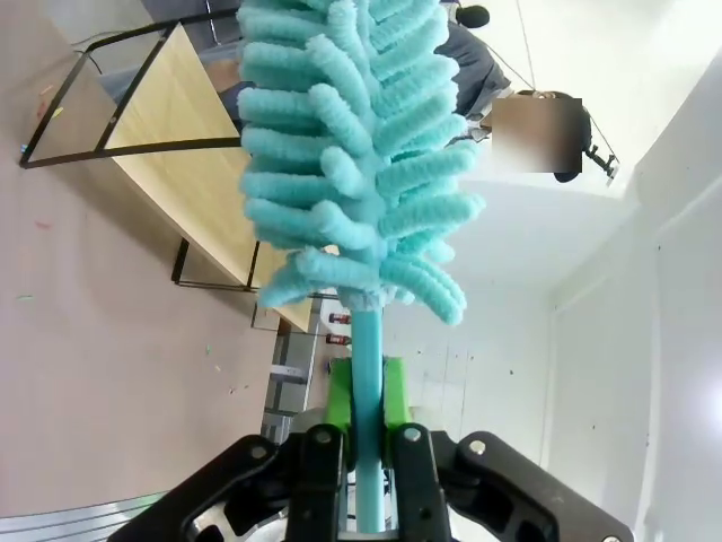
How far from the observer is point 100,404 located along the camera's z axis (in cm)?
52.4

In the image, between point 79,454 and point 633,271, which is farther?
point 633,271

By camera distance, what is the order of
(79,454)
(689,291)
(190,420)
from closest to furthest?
(79,454), (190,420), (689,291)

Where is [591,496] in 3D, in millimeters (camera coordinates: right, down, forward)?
(1526, 1448, 2131)

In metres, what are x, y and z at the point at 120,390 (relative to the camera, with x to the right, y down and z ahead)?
(-0.394, 0.184, 0.572)

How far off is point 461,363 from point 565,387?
993 millimetres

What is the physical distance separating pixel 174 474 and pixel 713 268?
2.12m

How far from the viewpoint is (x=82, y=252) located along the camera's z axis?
48.1 centimetres

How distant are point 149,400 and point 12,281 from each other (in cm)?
36.4

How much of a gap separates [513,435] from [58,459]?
3588mm

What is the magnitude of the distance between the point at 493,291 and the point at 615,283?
1.49 m

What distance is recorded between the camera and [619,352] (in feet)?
7.14

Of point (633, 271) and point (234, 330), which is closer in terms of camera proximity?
point (234, 330)

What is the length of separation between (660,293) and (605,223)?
2.369 ft

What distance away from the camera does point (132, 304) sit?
1.977 ft

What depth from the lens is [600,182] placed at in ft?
6.94

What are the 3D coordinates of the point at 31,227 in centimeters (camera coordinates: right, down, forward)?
(-40.4, -6.1, 38.2)

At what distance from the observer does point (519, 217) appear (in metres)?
2.60

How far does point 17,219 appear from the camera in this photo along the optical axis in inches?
14.14

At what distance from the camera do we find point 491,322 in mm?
3681

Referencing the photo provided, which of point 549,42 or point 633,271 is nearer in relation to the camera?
point 549,42

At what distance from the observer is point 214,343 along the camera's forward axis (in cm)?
89.2

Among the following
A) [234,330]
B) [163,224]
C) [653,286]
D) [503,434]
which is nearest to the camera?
[163,224]
